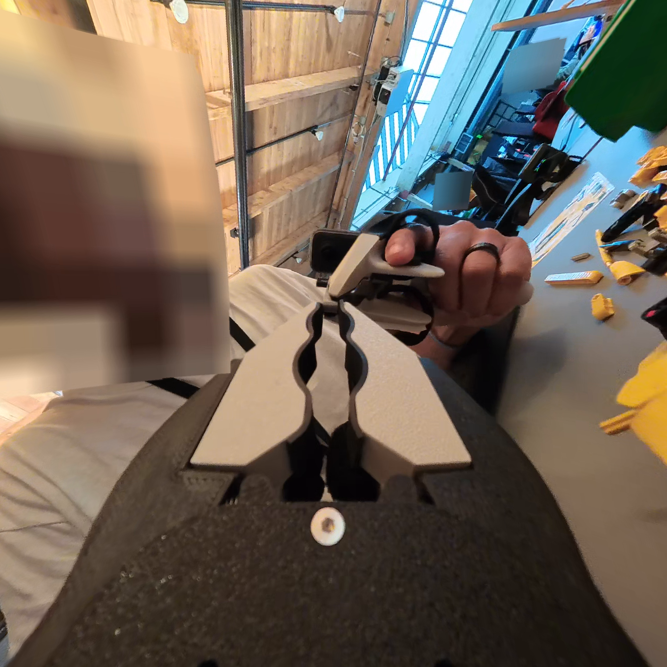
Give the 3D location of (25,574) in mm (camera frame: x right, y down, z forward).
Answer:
(-250, 195, 227)

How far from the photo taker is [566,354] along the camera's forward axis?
0.208m

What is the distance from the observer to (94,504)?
249 millimetres

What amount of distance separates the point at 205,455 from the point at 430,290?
188 mm

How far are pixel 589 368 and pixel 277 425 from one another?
0.680 ft

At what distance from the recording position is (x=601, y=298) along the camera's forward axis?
198 mm

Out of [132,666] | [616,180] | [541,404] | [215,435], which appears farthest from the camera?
[616,180]

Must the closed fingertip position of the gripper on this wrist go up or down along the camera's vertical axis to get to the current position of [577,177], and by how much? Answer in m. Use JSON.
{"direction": "up", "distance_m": 0.246}

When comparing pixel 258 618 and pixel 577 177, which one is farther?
pixel 577 177

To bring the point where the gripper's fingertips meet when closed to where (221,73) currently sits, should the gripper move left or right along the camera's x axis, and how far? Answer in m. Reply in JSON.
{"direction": "left", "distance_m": 1.074}

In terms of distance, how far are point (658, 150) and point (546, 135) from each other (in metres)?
2.967

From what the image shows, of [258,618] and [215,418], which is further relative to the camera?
[215,418]

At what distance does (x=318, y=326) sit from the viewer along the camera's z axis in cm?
12.8

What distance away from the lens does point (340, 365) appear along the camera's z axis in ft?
1.235

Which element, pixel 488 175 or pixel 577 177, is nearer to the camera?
pixel 577 177

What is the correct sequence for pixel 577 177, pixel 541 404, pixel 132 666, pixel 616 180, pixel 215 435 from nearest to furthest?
pixel 132 666 → pixel 215 435 → pixel 541 404 → pixel 616 180 → pixel 577 177

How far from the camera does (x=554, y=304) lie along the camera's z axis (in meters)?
0.272

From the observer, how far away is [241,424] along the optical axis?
0.238 ft

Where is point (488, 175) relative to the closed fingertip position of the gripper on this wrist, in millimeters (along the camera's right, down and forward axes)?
(1565, -1581, 2670)

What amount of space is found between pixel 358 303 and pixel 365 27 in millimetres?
5723

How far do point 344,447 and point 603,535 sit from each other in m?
0.122

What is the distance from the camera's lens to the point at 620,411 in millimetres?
141

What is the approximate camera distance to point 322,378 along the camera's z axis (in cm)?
36.2

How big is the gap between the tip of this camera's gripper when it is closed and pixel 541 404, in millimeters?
168

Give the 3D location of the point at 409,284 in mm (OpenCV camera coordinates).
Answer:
(60, -38, 219)

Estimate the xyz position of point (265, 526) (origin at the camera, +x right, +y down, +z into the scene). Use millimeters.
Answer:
(-12, 34, 50)

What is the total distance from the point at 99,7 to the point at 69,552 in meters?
3.024
